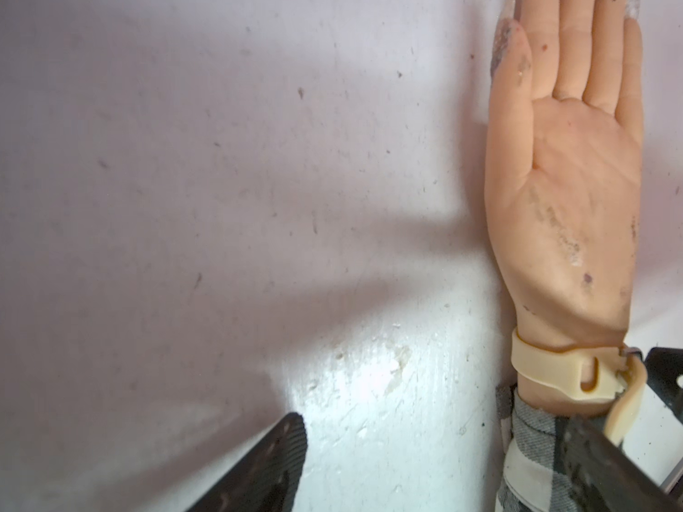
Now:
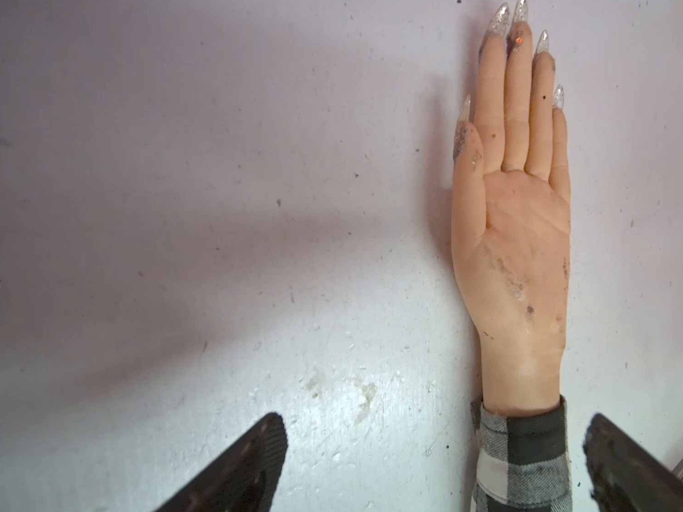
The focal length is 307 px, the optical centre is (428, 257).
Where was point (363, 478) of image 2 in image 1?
[391, 458]
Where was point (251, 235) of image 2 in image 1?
[264, 133]
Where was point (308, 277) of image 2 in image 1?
[335, 202]
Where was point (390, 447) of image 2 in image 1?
[423, 423]
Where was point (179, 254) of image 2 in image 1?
[161, 144]
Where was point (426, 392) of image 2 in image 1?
[464, 360]
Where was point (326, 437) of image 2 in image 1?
[351, 409]
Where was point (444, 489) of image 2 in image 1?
[477, 472]
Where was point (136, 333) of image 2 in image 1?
[99, 252]
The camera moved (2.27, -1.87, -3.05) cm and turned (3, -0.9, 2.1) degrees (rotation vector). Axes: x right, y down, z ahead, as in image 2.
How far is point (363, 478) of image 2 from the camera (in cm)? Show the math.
Same point in image 1: (391, 458)
Lens distortion: small, but non-square pixels can throw off triangulation
Depth by eye ~ 15.6 cm
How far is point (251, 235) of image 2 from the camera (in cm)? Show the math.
Same point in image 1: (264, 133)
Lens distortion: small, but non-square pixels can throw off triangulation
Depth by eye ~ 12.0 cm
